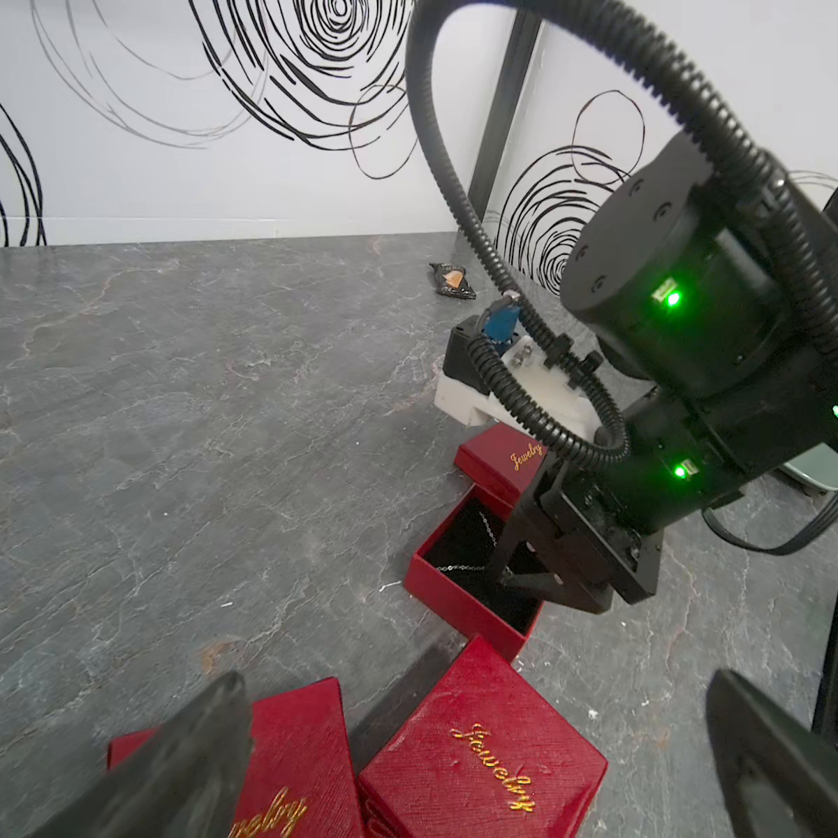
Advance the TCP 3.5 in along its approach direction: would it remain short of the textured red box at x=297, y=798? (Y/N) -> N
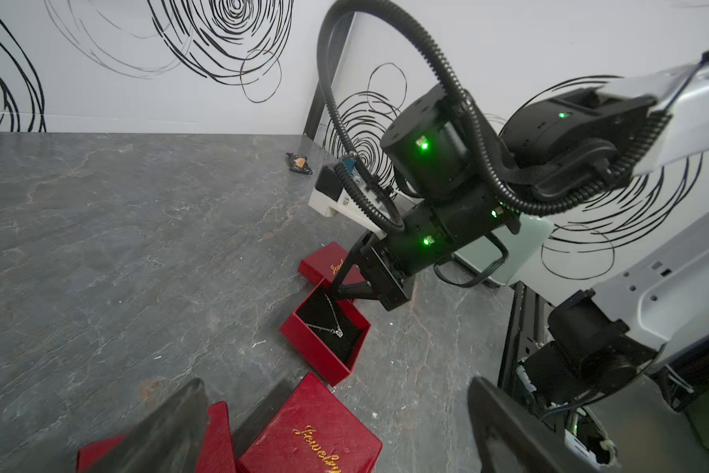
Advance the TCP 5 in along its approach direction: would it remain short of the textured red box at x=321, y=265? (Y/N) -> Y
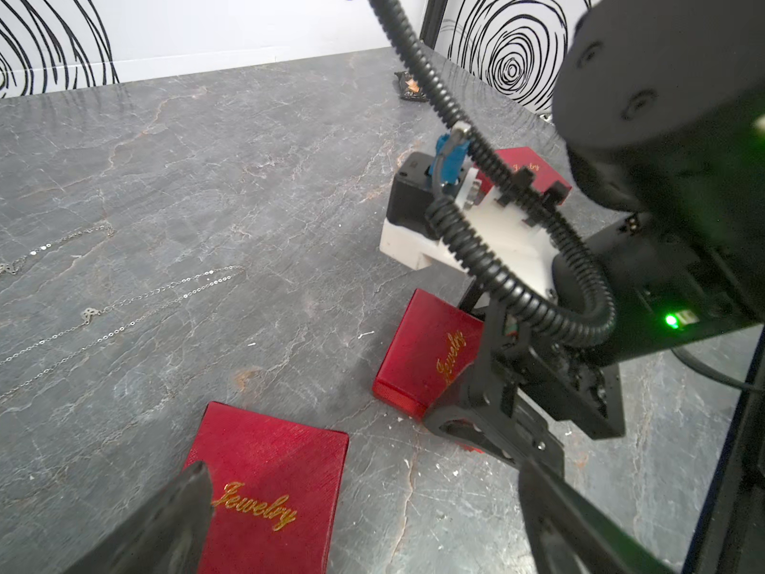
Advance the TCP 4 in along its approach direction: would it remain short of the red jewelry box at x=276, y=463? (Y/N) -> N
